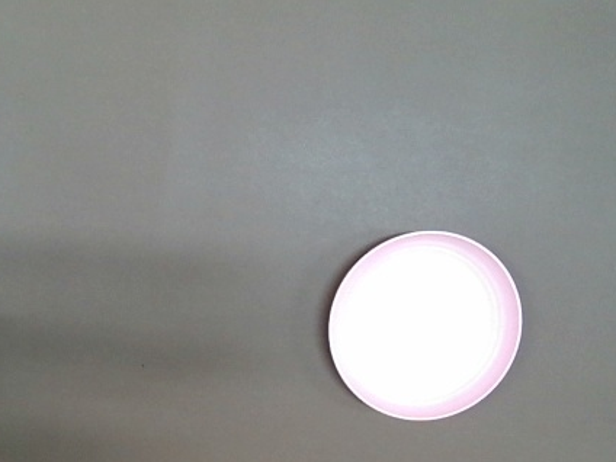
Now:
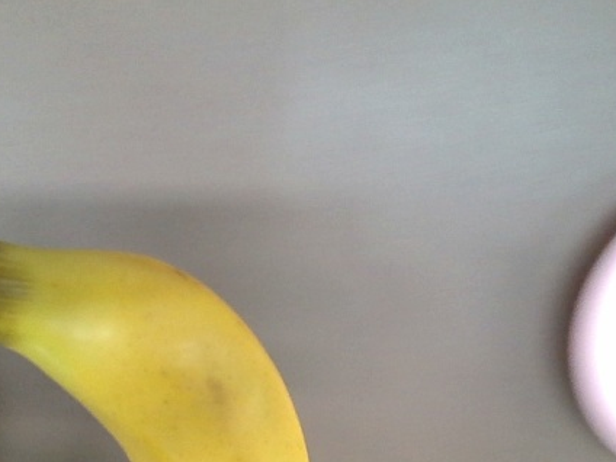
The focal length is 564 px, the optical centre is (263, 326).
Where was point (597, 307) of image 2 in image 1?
[340, 312]
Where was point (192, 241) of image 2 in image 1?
[110, 262]
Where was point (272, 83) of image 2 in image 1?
[161, 175]
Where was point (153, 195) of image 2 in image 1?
[88, 233]
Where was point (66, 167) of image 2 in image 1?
[36, 213]
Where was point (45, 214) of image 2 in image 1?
[21, 240]
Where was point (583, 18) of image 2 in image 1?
[329, 154]
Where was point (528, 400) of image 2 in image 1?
[308, 368]
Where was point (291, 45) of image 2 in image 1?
[172, 155]
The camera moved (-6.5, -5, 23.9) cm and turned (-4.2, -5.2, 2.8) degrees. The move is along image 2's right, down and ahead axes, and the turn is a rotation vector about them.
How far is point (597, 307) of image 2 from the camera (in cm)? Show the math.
In image 1: (340, 312)
Lens distortion: small
Without the rotation = (340, 312) rotated by (4.2, 5.2, -2.8) degrees = (392, 265)
Shift in x = 392 − 597 = -205 px
Pixels from centre = 392 − 263 = 129 px
Depth = (focal length × move right − pixels from centre × move ahead) ÷ shift = (564 × (-6.5) − 129 × 23.9) ÷ (-205) = (-3666 − 3083.1) ÷ (-205) = -6749.1 ÷ (-205) = 32.9 cm
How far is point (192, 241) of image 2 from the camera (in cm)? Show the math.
In image 1: (110, 262)
Lens distortion: small
Without the rotation = (110, 262) rotated by (4.2, 5.2, -2.8) degrees = (159, 228)
Shift in x = 159 − 192 = -33 px
Pixels from centre = 159 − 263 = -104 px
Depth = (focal length × move right − pixels from centre × move ahead) ÷ shift = (564 × (-6.5) − (-104) × 23.9) ÷ (-33) = (-3666 − (-2485.6)) ÷ (-33) = -1180.4 ÷ (-33) = 35.8 cm
